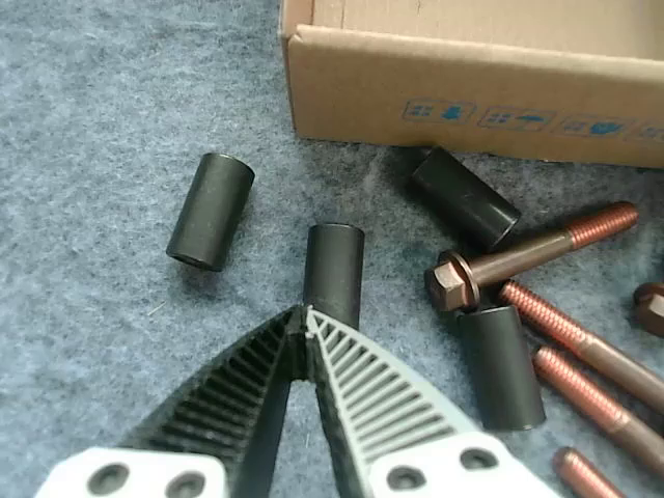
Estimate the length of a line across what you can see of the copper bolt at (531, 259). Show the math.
Physical span: about 6.2 cm
Edges: (428, 289), (607, 237)
Span in the image = sqrt((607 - 428)^2 + (289 - 237)^2) = 186 px
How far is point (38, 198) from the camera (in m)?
0.156
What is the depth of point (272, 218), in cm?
15.6
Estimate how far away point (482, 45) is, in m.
0.112
